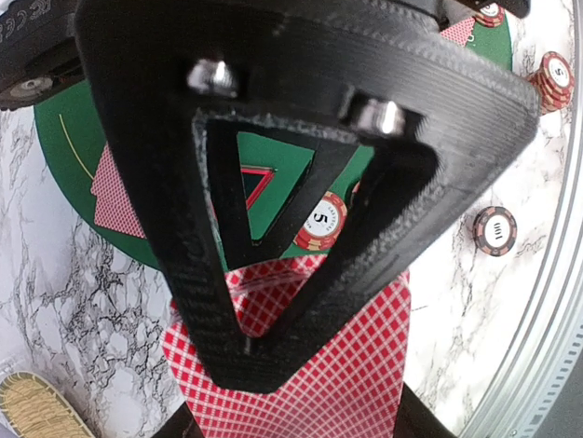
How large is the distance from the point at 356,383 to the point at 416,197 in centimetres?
5.2

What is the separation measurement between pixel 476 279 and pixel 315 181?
0.199 m

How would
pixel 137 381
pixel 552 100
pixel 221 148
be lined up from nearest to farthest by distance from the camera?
pixel 221 148 < pixel 552 100 < pixel 137 381

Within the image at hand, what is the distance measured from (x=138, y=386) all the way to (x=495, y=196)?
1.238ft

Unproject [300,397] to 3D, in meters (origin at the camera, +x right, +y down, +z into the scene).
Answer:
(0.002, 0.049, 0.077)

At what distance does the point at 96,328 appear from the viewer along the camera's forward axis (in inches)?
9.99

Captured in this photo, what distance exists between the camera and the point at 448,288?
23.7cm

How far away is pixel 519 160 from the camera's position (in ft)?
0.742

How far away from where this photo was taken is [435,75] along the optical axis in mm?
32

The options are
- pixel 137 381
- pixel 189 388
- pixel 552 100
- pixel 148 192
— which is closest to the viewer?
pixel 148 192

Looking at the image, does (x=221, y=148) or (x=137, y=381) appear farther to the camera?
(x=137, y=381)

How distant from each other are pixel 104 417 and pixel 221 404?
1.083ft

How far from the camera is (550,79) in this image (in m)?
0.178

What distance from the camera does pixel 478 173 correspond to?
3.9 centimetres

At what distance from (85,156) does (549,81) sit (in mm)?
405

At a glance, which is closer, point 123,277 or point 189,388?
point 189,388

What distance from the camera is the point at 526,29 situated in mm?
214

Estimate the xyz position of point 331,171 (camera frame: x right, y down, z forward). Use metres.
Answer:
(0.016, -0.019, 0.122)

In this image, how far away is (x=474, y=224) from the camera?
232 millimetres

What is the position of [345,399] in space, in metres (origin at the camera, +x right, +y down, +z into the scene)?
(0.014, 0.046, 0.070)

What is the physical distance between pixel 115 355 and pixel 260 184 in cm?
22.0

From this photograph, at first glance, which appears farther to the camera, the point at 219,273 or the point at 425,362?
the point at 425,362

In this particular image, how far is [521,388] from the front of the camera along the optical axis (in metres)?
0.243
